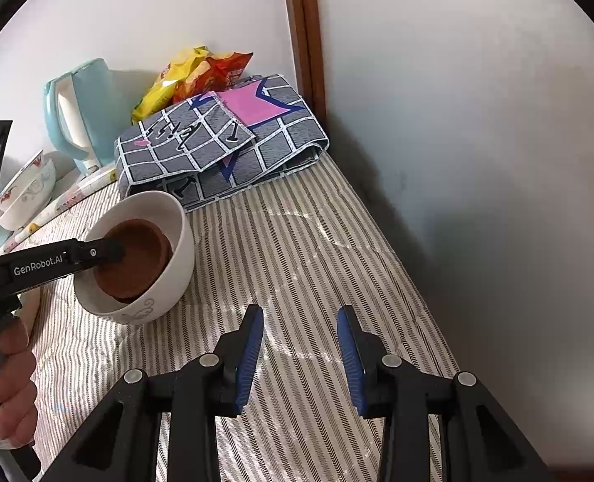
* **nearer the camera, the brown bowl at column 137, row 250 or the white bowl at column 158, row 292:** the white bowl
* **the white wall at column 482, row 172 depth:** 20 cm
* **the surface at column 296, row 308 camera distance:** 19 cm
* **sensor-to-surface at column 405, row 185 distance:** 36 cm
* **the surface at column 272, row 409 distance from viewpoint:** 15 cm
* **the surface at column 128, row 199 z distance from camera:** 20 cm
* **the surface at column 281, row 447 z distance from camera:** 13 cm
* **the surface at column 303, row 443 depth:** 13 cm
